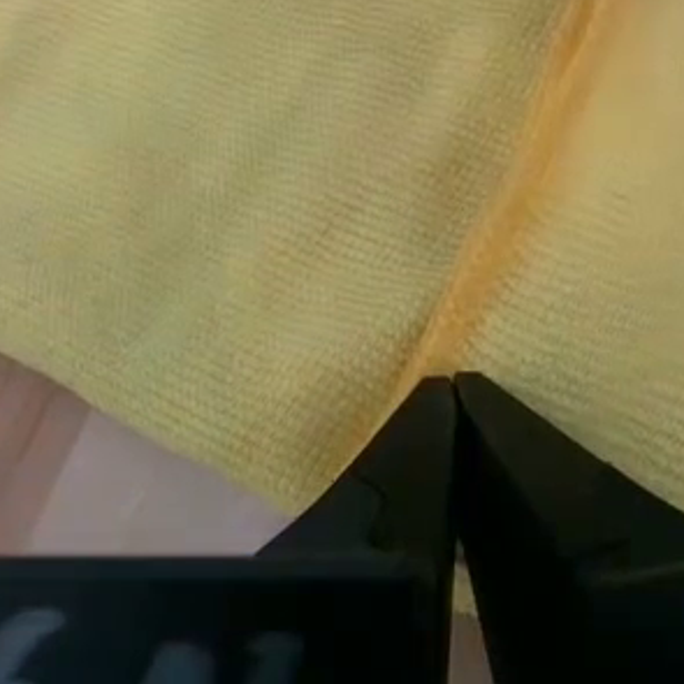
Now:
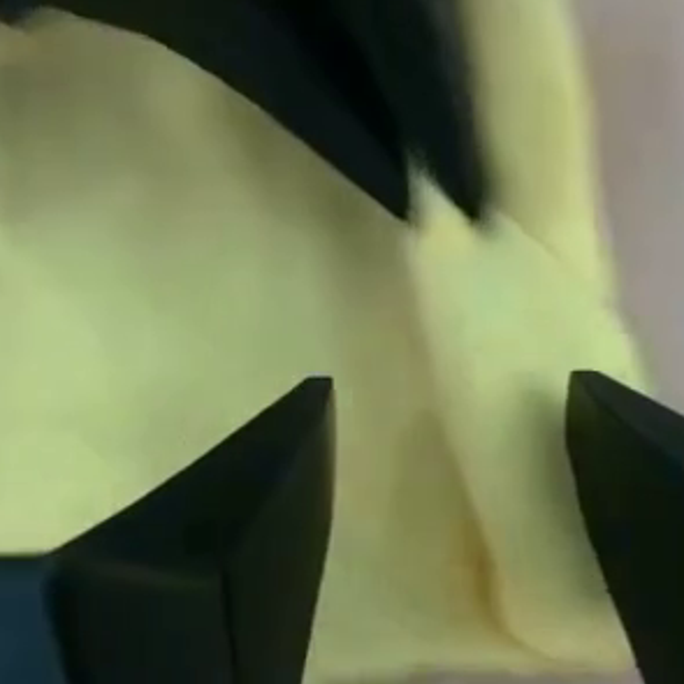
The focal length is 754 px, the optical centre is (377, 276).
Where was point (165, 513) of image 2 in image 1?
on the gripper
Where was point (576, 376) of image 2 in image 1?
on the gripper
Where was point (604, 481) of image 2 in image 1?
on the gripper
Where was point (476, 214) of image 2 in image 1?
moved
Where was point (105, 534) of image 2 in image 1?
on the gripper
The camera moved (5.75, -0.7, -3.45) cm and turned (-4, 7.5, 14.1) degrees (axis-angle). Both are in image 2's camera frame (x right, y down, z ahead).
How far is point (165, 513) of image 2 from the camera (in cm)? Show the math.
Match in image 1: it moves with the camera, so can't triangulate
Estimated depth ≈ 6.5 cm
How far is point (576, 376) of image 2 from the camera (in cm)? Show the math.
Match in image 1: it moves with the camera, so can't triangulate
Estimated depth ≈ 10.4 cm
